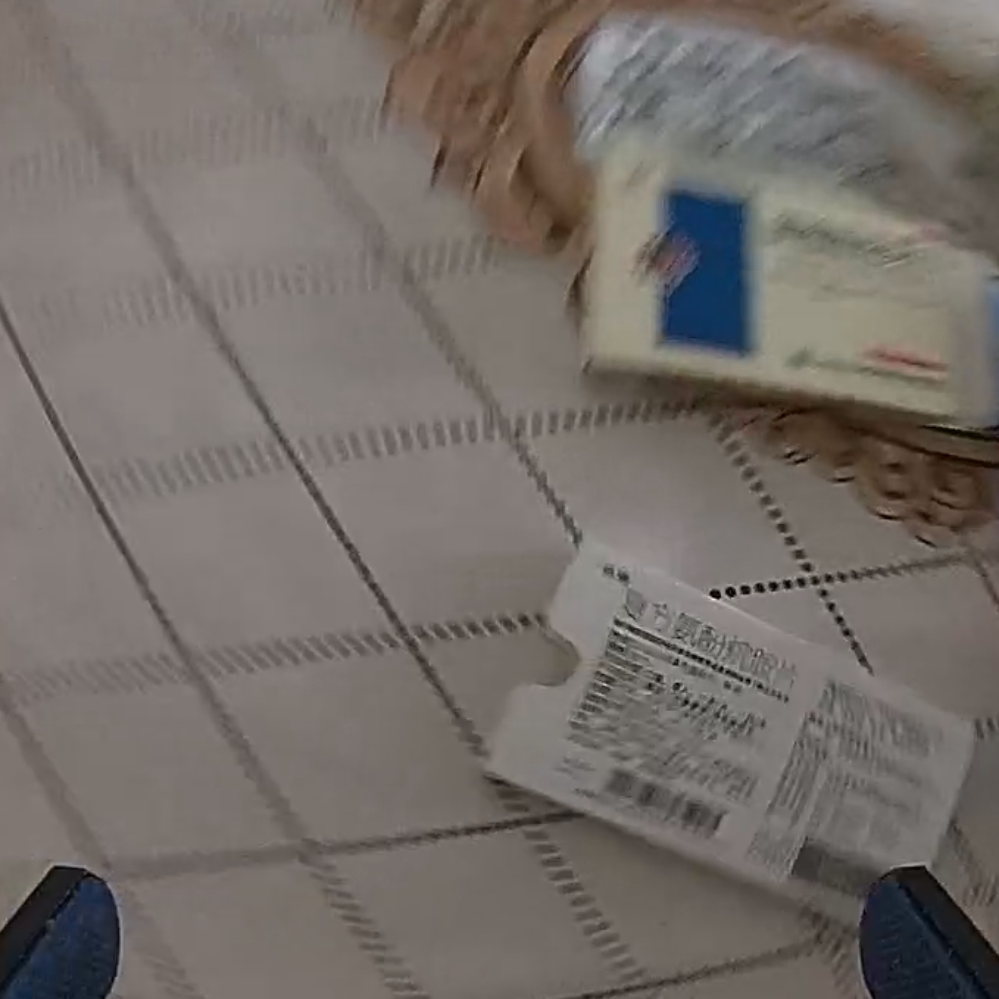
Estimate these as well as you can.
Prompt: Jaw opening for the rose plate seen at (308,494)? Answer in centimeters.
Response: I don't see the rose plate anywhere in the frame.

